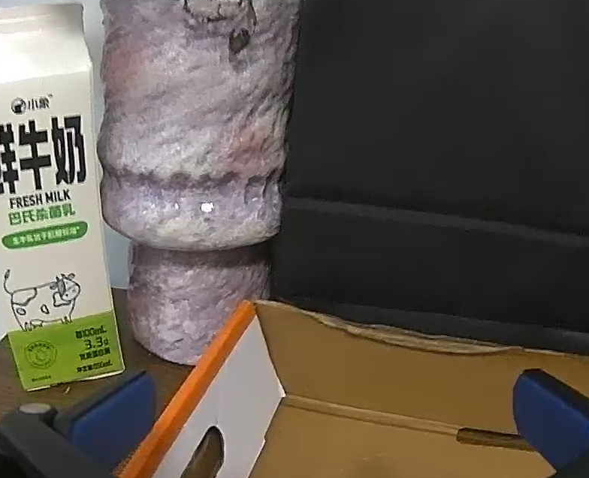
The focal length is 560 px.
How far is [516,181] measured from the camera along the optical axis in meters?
0.29

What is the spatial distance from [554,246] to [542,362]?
67 mm

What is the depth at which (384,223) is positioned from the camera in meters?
0.32

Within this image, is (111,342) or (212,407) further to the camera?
(111,342)

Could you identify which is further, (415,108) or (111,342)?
(111,342)

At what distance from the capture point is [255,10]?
0.922 ft

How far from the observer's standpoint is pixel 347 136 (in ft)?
1.00

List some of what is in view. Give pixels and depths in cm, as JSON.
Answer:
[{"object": "milk carton", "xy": [43, 202], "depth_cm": 29.1}, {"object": "black paper bag", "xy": [512, 112], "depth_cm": 28.0}, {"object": "open cardboard box", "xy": [400, 375], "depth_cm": 31.2}]

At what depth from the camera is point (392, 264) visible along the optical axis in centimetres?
32.3

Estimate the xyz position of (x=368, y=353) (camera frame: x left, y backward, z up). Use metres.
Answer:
(-0.041, -0.311, -0.065)

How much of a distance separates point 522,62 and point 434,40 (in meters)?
0.05

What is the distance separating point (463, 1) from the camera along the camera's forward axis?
0.871 ft

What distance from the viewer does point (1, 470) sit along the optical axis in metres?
0.08

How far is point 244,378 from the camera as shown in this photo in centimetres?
29.2

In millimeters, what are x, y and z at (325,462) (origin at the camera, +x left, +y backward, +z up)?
(-16, -296, -125)

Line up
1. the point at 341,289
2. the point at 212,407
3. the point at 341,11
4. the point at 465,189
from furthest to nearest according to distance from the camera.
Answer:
the point at 341,289 → the point at 465,189 → the point at 341,11 → the point at 212,407

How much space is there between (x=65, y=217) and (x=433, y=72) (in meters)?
0.22

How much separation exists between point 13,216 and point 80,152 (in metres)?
0.05
